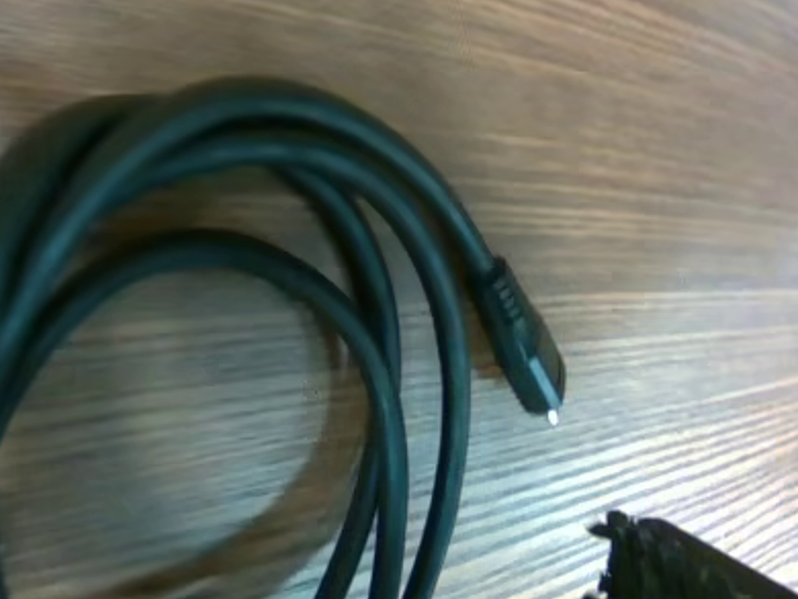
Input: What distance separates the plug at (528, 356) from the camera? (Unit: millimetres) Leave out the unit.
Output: 135
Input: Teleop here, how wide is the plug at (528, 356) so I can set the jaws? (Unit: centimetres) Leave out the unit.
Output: 1.2
